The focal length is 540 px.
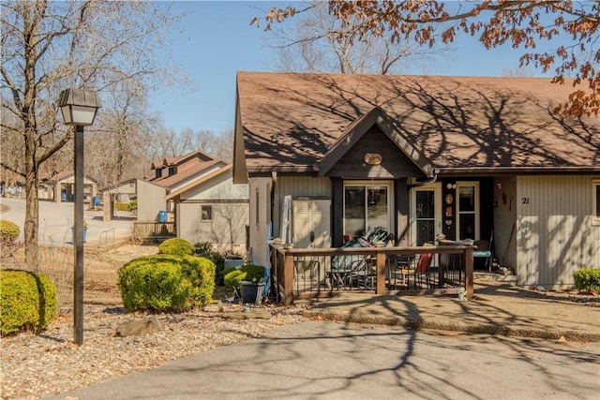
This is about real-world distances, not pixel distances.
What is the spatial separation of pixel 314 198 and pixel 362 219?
56.3 inches

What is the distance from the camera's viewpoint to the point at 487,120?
15.2 metres

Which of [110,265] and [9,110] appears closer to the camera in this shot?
[9,110]

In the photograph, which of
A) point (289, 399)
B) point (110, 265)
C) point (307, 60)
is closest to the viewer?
point (289, 399)

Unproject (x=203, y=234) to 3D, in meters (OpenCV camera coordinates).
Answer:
(-5.14, 1.85, 29.09)

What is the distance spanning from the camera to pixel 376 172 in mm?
12148

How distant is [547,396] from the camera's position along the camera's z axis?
557 centimetres

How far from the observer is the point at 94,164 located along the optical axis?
19.1 metres

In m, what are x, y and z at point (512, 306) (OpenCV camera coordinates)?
(3.81, 1.92, 9.77)

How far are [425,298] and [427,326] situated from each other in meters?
2.08

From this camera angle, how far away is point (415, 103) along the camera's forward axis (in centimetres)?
1595

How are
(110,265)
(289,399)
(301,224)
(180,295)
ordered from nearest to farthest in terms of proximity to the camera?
1. (289,399)
2. (180,295)
3. (301,224)
4. (110,265)

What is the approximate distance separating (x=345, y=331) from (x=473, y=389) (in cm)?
277

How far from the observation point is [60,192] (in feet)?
258

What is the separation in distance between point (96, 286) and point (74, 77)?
6498 millimetres

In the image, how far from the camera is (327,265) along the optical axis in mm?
11930

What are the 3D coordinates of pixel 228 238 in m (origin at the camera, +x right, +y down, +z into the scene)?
(-3.88, 2.08, 29.42)

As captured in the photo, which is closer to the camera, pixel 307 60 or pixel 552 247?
pixel 552 247

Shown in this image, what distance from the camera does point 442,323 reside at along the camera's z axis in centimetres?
845

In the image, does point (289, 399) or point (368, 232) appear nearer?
point (289, 399)

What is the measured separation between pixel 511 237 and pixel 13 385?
11.4m

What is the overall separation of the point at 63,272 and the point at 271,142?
208 inches

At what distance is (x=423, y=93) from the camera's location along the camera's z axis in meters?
16.7
